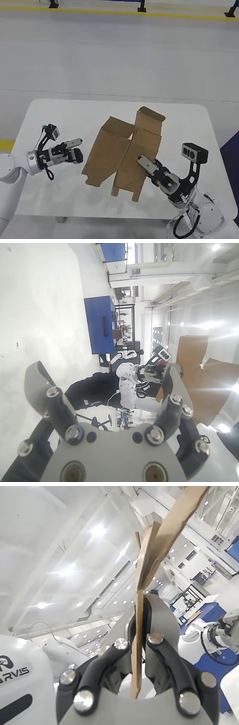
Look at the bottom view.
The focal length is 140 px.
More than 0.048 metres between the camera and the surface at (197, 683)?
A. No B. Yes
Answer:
B
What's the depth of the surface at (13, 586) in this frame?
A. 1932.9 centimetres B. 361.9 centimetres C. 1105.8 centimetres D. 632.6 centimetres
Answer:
B
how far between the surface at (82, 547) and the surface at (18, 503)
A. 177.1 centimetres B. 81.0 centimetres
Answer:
A
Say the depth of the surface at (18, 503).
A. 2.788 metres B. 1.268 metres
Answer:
A
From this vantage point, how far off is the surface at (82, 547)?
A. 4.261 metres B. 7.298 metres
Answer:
A
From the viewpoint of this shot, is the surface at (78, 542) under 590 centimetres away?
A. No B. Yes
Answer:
B
